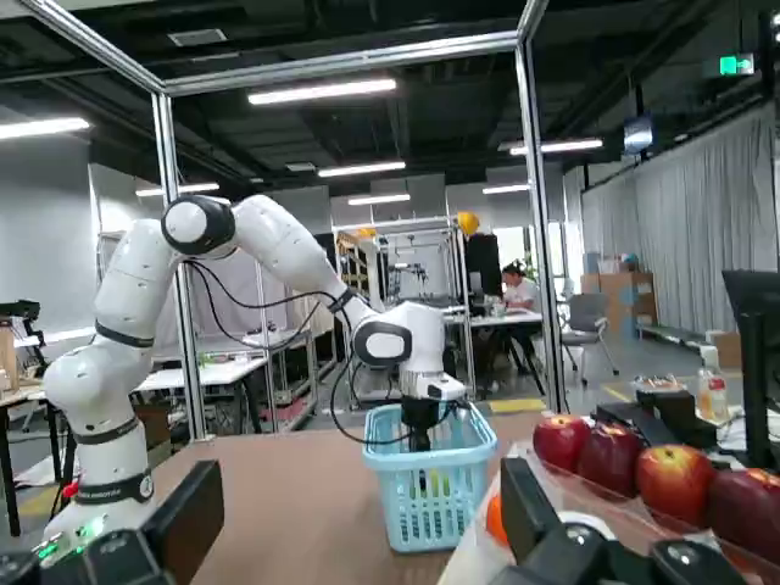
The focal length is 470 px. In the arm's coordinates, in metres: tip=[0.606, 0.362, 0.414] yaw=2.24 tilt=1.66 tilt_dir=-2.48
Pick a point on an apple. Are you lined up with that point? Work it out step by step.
Apple: at (675, 474)
Spot straight below the gripper: below the picture
Error right in the picture: about 0.276 m
Error up in the picture: about 0.306 m
Picture right, in the arm's axes = (cos(yaw), sin(yaw)) = (cos(2.24), sin(2.24)) = (-0.620, 0.784)
Picture up, in the arm's axes = (-sin(yaw), cos(yaw)) = (-0.784, -0.620)
Move = error right * picture right + error up * picture up = 0.276 * (-0.620, 0.784) + 0.306 * (-0.784, -0.620) = (-0.411, 0.027) m
Target = tip + move = (0.606, 0.362) + (-0.411, 0.027) = (0.195, 0.389) m
Distance to move = sqrt((-0.411)^2 + 0.027^2) = 0.412 m
Lined up (within 0.02 m)? 0.412 >= 0.02, so no
